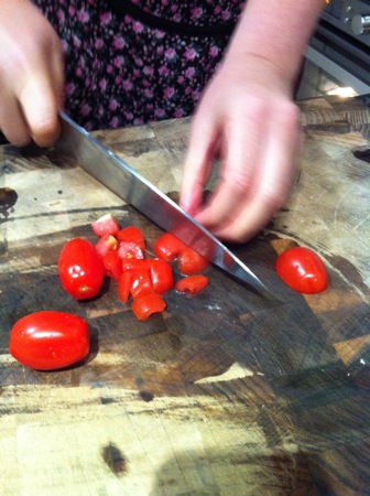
Input: Not the length, the width: how wide is the tomato at (50, 340)?
Output: 3.5 cm
Input: Depth to the tomato at (50, 340), please.
Output: 49.5 cm
